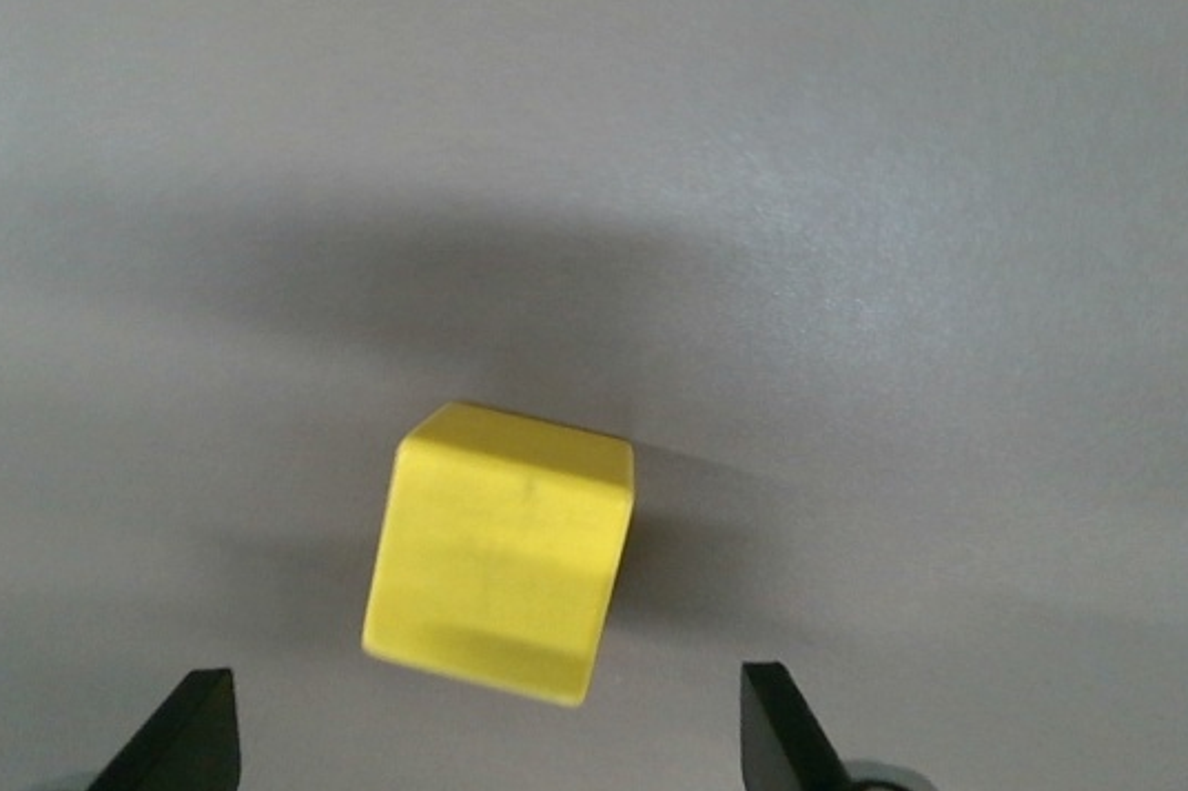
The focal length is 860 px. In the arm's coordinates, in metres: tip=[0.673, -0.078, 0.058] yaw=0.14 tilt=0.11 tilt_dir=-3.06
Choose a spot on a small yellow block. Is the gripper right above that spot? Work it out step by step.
Small yellow block: pixel (508, 504)
Going straight down, the gripper lands at: (503, 642)
Gap right in the picture ≈ 0.001 m
Gap up in the picture ≈ 0.030 m
Picture right, in the arm's axes = (cos(yaw), sin(yaw)) = (cos(0.14), sin(0.14)) = (0.990, 0.140)
Picture up, in the arm's axes = (-sin(yaw), cos(yaw)) = (-0.140, 0.990)
Move = gap right × picture right + gap up × picture up = 0.001 × (0.990, 0.140) + 0.030 × (-0.140, 0.990) = (-0.003, 0.030) m
New position = tip + move = (0.673, -0.078) + (-0.003, 0.030) = (0.670, -0.048) m
Distance to move = √((-0.003)² + 0.030²) = 0.030 m
Lined up (within 0.02 m)? 0.030 ≥ 0.02, so no
